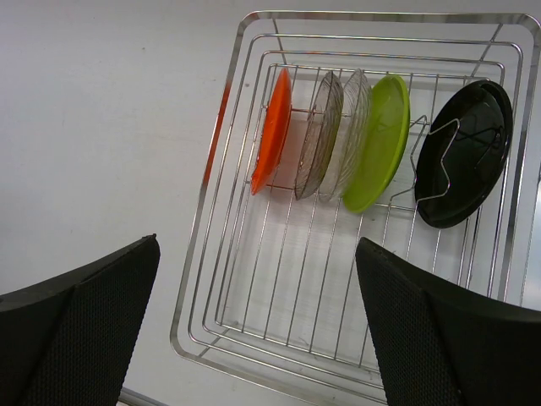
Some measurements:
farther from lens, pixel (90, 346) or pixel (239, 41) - Pixel (239, 41).
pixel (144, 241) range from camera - 136 mm.
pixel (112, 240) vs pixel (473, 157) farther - Pixel (112, 240).
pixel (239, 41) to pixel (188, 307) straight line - 368 mm.
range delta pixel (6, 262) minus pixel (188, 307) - 104 mm.
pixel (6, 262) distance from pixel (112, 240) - 229 mm.
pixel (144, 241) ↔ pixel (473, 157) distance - 304 mm.
